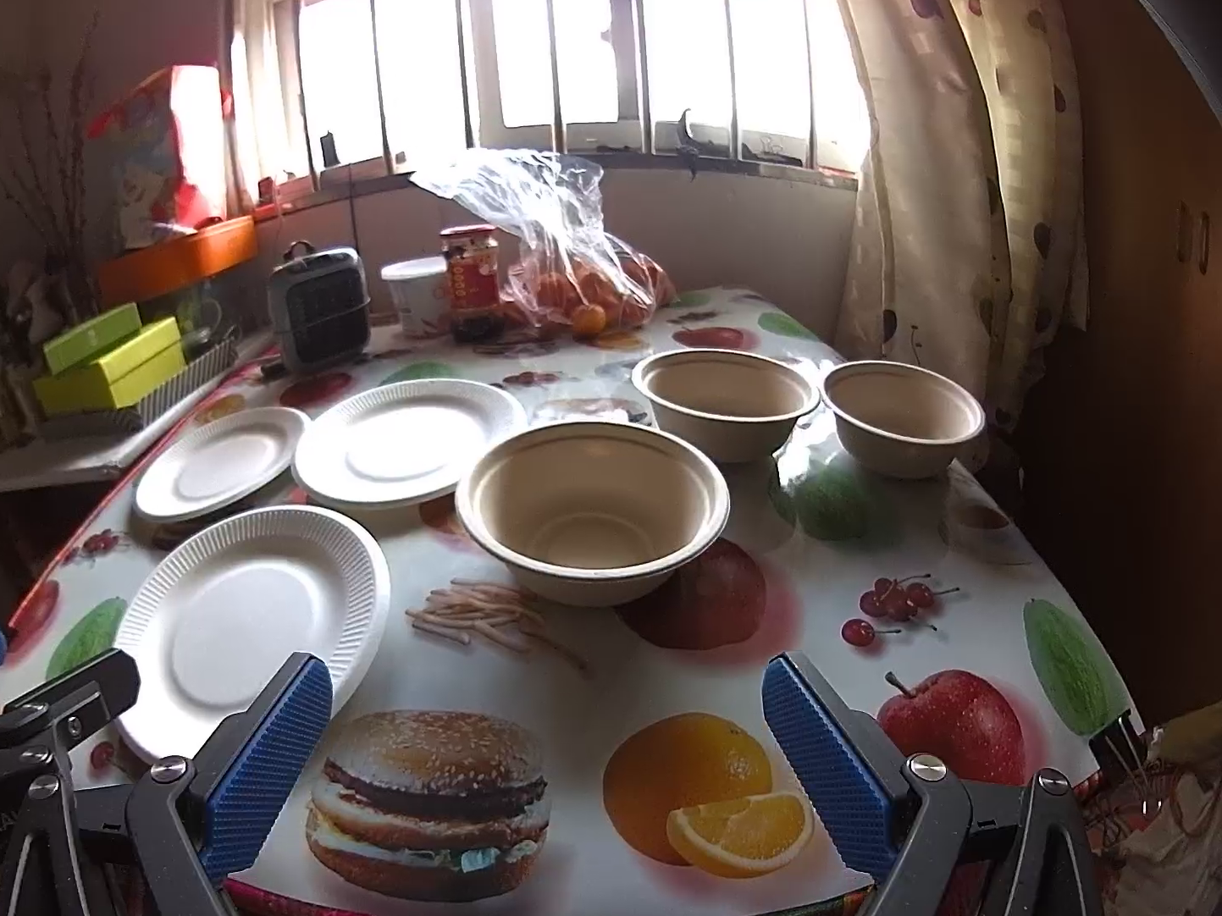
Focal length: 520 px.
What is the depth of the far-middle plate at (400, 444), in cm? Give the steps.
Real size ≈ 17.3 cm
Edges: (293, 469), (524, 415)
Size in the image = √((524 - 293)² + (469 - 415)²) = 237 px
Distance = focal length × real size / size in the image = 520 × 17.3 / 237 = 38.0 cm
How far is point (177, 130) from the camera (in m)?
0.49
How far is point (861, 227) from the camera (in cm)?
62.0
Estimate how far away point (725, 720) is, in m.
0.19
